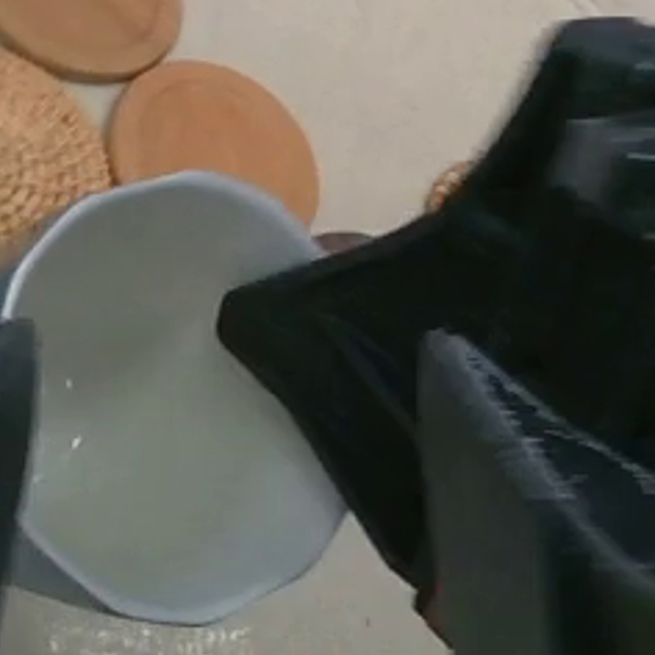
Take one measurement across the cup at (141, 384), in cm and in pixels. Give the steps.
Real size ≈ 7.9 cm
Endpoints: (38, 240), (283, 584)
Apparent size = √((283 − 38)² + (584 − 240)²) = 422 px
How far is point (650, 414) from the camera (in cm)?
14.6
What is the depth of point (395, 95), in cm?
49.8
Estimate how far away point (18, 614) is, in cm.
31.5
